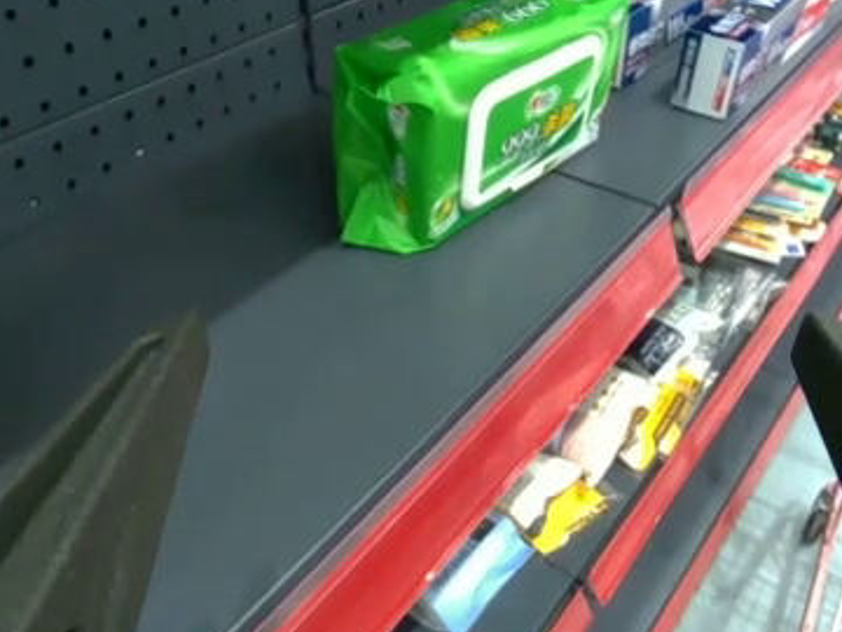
**In the camera's frame, with x right, y up, z backward, what is the (x, y, z) position of the grey shelf deck in mm?**
[-65, -6, -365]

**Can you work out the 3D position of the green wipes pack relative to the camera? Please use x right, y up, z backward and give the numbers in mm.**
[14, 135, -385]

